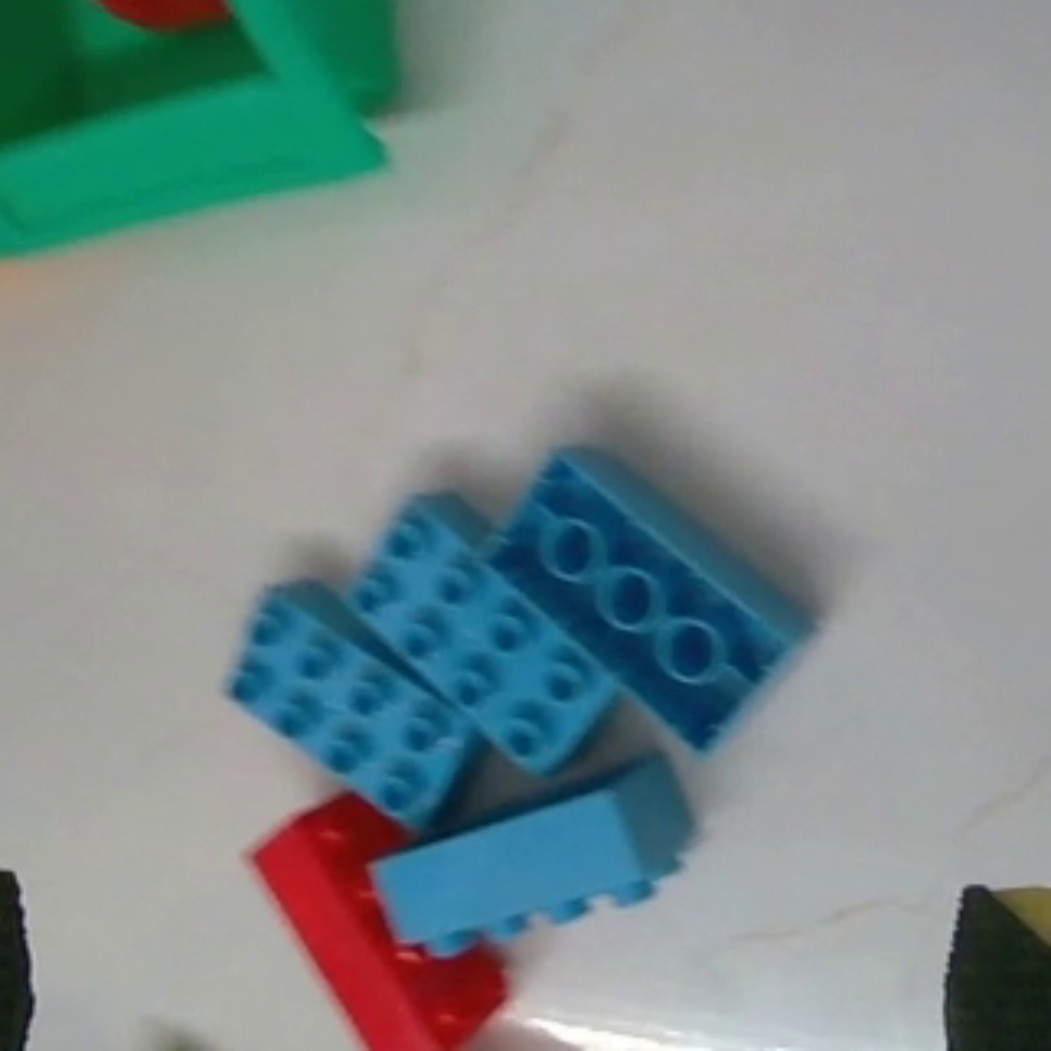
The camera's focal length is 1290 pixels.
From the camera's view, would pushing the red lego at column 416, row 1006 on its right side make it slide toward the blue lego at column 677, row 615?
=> No.
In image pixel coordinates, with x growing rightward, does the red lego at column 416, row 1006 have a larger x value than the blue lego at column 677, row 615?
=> No.
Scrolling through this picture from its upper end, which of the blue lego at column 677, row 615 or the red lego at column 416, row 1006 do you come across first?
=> The blue lego.
